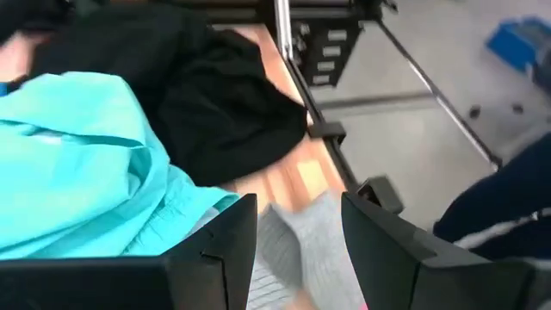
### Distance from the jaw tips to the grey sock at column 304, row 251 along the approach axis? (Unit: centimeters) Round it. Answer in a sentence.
Only counting the approach direction, the grey sock at column 304, row 251 is forward of the fingertip plane by 13 centimeters.

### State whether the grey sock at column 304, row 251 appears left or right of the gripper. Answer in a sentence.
To line up with the grey sock at column 304, row 251, the gripper must shift right.

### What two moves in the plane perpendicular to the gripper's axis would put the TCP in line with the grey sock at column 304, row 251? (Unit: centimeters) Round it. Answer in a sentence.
In the end effector's frame, pointing the fingers straight at the grey sock at column 304, row 251 calls for a shift of 2 centimeters to the right and 13 centimeters down.

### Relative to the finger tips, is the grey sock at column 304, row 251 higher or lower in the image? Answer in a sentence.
The grey sock at column 304, row 251 is lower in the image.

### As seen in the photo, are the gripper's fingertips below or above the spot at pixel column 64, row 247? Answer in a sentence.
In the photo, the gripper's fingertips are above the spot at pixel column 64, row 247.

